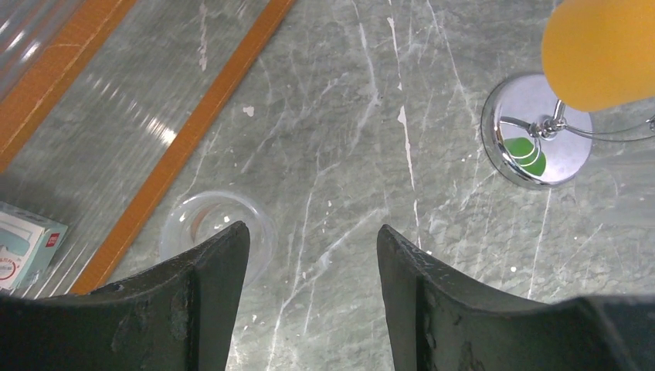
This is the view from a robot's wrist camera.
Seen from the camera, the surface at [528, 66] lies at a depth of 0.430 metres.
The surface at [209, 35] sits 0.365 metres from the camera.
The range offset of the surface at [442, 168] beyond the surface at [624, 46] is 0.212 metres.
Straight-line distance, the surface at [327, 312] to the surface at [338, 355]: 0.047 metres.
Comparing how far the surface at [612, 275] and the surface at [338, 355] are from the camera, the farther is the surface at [612, 275].
